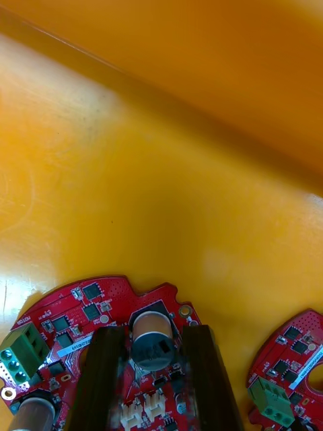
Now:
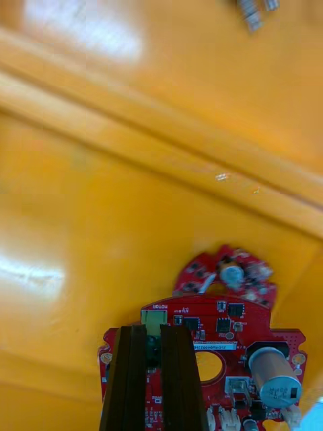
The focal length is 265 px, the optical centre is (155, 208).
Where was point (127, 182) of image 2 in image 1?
[186, 175]
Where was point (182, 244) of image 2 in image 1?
[273, 295]
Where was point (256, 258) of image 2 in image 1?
out of view
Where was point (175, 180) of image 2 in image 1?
[279, 174]
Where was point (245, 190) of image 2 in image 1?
out of view
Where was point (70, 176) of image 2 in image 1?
[71, 161]
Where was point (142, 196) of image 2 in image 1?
[213, 205]
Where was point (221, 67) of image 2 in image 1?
out of view
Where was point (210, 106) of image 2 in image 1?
out of view
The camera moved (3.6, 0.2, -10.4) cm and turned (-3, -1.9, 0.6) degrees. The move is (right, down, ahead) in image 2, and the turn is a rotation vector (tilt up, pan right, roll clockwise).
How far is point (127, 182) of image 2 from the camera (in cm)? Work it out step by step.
In image 1: (186, 175)
Lens distortion: small
Without the rotation = (186, 175) rotated by (3, 1.9, -0.6) degrees = (195, 160)
Disparity in x = 195 - 127 = 68 px
Pixels from centre = 195 - 155 = 40 px
Depth = (focal length * move right - pixels from centre * move ahead) / disparity = (265 * 3.6 - 40 * (-10.4)) / 68 = (954 - (-416)) / 68 = 1370 / 68 = 20.1 cm
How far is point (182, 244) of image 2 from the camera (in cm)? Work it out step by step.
In image 1: (273, 295)
Lens distortion: small
Without the rotation = (273, 295) rotated by (3, 1.9, -0.6) degrees = (283, 280)
Disparity in x = 283 - 182 = 101 px
Pixels from centre = 283 - 155 = 128 px
Depth = (focal length * move right - pixels from centre * move ahead) / disparity = (265 * 3.6 - 128 * (-10.4)) / 101 = (954 - (-1331.2)) / 101 = 2285.2 / 101 = 22.6 cm
